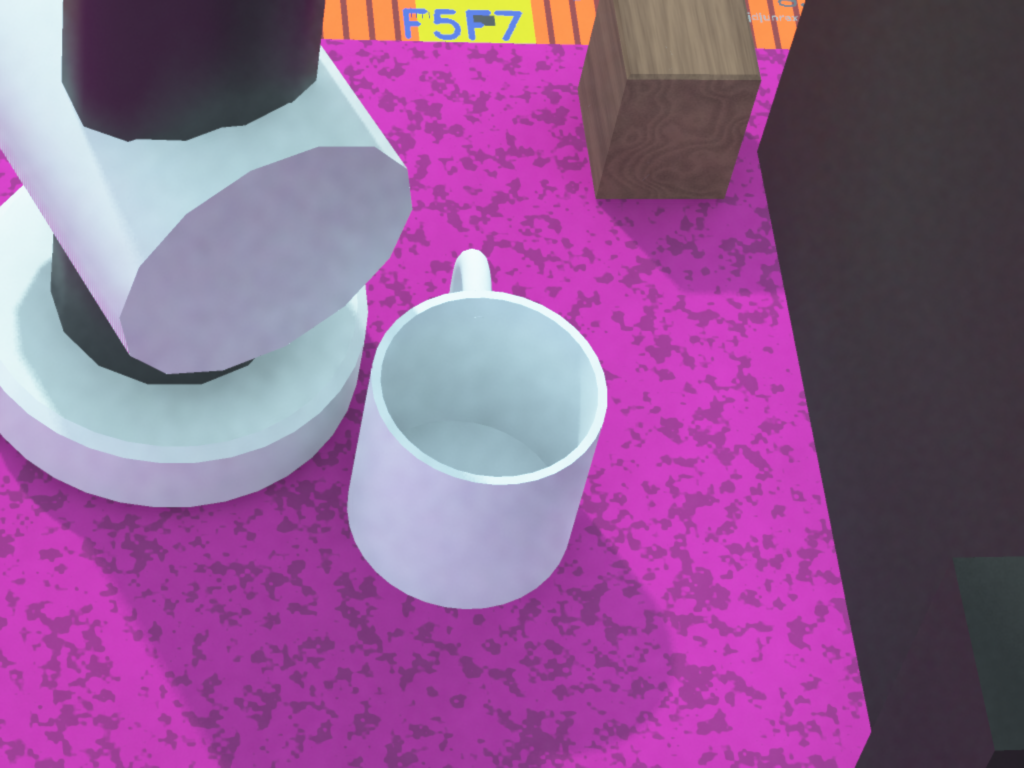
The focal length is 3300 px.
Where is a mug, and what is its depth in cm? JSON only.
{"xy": [477, 418], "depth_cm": 116.8}
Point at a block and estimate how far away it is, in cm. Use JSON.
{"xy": [667, 97], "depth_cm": 119.8}
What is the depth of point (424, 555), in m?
1.108
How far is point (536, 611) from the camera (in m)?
1.133
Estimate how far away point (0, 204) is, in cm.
120.2
